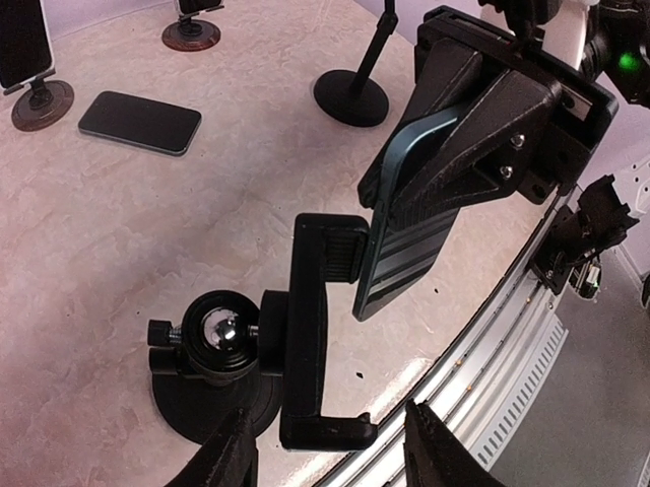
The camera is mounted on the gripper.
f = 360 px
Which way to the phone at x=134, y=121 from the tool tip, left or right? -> Horizontally, the phone at x=134, y=121 is offset from the gripper to the left.
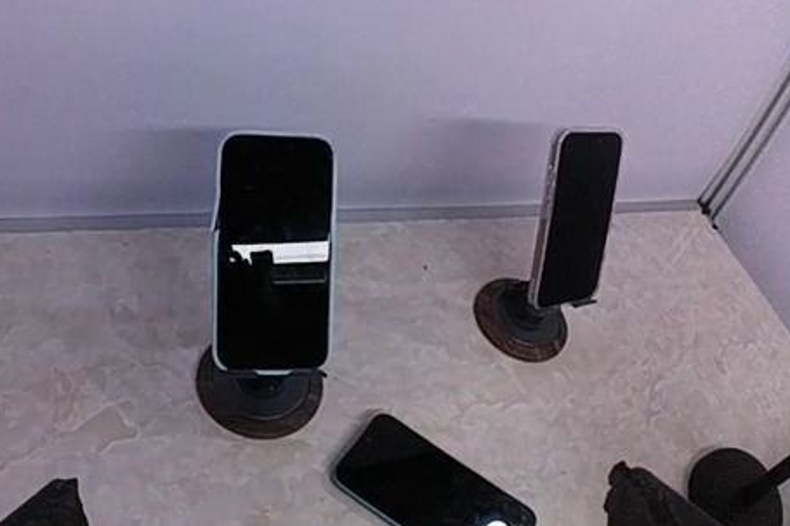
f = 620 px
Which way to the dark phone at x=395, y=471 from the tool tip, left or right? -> Horizontally, the dark phone at x=395, y=471 is offset from the gripper to the right.
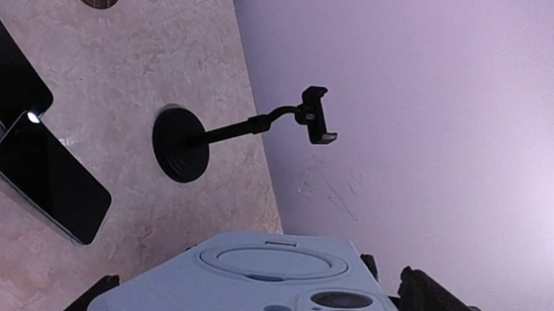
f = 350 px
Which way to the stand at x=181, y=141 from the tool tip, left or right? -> Horizontally, the stand at x=181, y=141 is offset from the gripper to the left.
